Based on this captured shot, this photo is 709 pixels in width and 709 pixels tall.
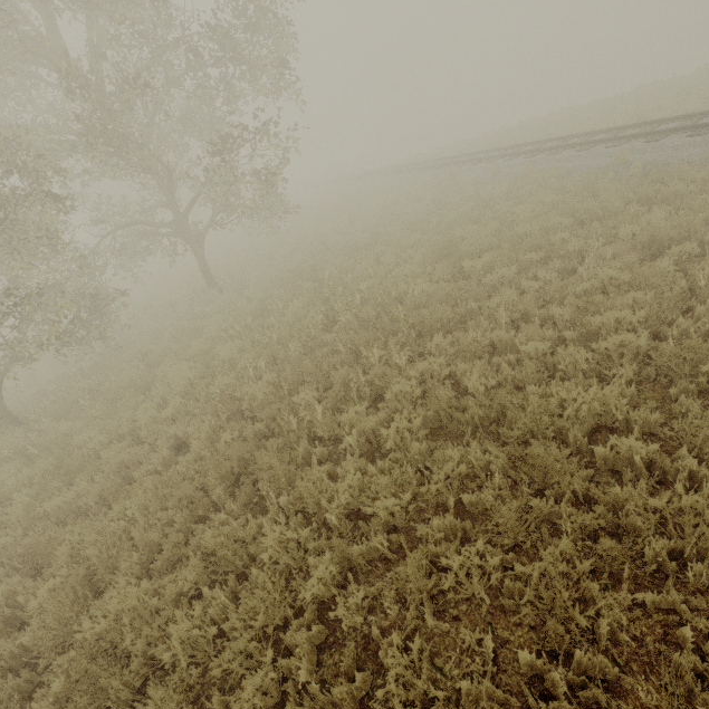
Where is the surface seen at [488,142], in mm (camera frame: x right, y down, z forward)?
(9674, -15335, 25818)

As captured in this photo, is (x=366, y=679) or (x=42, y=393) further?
(x=42, y=393)

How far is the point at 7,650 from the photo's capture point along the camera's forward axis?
4322 millimetres

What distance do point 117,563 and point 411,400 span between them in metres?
4.85

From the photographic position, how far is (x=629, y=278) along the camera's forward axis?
598 cm

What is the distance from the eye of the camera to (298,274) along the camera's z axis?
13.6m

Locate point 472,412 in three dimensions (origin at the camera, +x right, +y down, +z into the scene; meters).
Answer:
(1.66, 0.81, 5.00)

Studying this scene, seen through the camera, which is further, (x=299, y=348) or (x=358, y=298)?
(x=358, y=298)

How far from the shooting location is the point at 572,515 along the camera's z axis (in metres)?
3.54

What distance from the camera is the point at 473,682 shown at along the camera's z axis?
104 inches

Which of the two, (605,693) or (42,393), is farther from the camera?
(42,393)

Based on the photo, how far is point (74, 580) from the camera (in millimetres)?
4493

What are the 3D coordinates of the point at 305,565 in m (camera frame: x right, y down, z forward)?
(-0.58, 2.50, 4.24)

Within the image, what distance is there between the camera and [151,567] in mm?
4797

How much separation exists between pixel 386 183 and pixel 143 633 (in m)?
25.5

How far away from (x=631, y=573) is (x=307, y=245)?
16918 millimetres

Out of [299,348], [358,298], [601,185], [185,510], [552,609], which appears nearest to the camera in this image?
[552,609]

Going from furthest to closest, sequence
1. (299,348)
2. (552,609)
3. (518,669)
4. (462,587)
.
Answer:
(299,348) → (462,587) → (552,609) → (518,669)

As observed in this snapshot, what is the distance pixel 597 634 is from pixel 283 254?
17.5m

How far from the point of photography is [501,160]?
17.1m

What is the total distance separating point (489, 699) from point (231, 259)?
21.3 m
